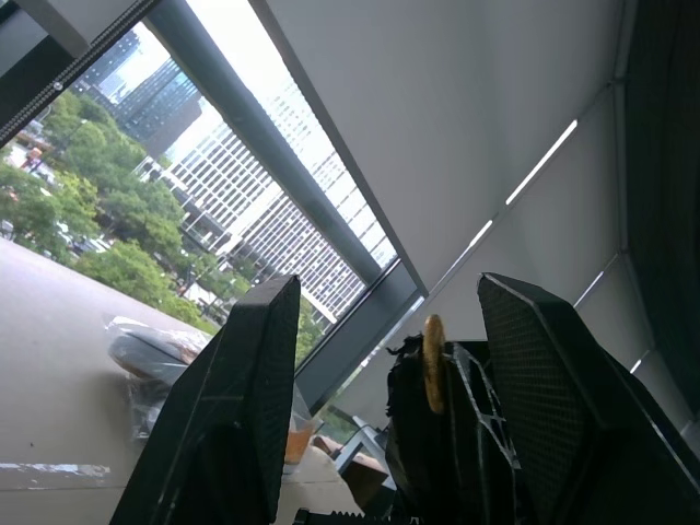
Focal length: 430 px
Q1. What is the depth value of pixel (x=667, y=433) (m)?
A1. 0.061 metres

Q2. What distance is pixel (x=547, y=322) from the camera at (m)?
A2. 0.073 metres

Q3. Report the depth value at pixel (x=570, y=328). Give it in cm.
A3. 7.2 centimetres

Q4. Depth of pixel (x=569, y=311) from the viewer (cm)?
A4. 7.6 centimetres

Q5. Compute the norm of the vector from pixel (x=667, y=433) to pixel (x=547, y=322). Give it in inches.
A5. 0.9 inches

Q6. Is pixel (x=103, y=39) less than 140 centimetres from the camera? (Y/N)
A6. Y

